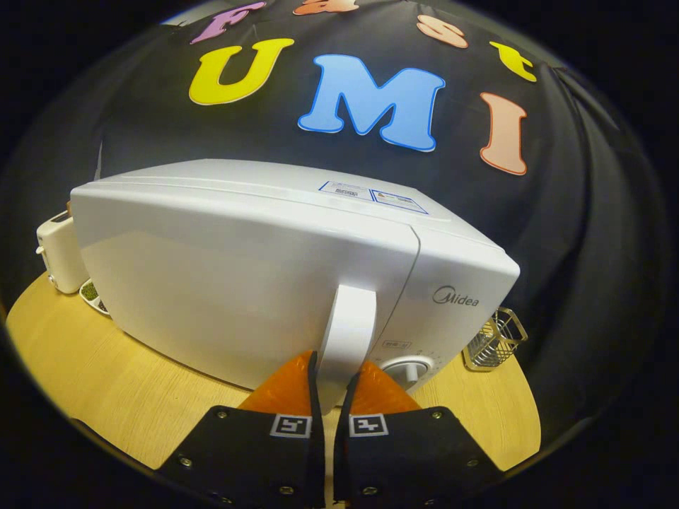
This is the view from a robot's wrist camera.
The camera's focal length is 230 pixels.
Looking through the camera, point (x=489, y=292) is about 11.1cm away.
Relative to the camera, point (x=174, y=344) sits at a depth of 16.5cm.
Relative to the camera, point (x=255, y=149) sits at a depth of 50.1cm.
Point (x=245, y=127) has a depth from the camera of 47.3cm.
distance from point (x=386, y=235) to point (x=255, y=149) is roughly 54.6cm
